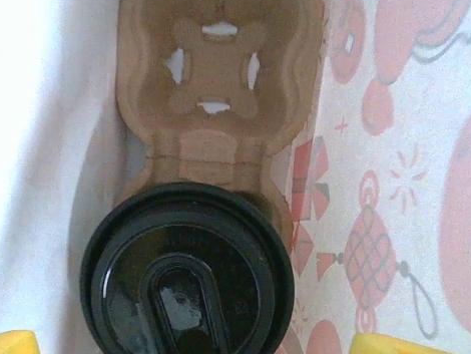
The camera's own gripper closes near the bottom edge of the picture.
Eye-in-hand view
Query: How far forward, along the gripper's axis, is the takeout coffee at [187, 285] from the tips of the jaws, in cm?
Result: 5
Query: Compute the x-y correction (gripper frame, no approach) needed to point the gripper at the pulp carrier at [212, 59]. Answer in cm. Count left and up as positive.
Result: -1, 5
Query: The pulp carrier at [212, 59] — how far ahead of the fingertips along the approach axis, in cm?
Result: 19
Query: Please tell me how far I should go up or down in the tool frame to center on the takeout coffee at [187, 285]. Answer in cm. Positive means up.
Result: -2
